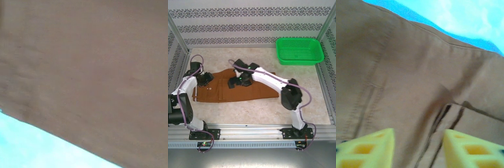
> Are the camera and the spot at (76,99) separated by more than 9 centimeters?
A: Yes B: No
A
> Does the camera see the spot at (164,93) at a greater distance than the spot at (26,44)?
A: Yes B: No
B
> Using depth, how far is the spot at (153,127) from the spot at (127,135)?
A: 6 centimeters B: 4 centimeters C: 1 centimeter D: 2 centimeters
D
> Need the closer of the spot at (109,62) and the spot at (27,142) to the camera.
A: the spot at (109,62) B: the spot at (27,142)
A
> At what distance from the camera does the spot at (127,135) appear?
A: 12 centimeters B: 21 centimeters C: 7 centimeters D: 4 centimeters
B
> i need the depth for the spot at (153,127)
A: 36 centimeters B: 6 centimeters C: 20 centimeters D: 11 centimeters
C
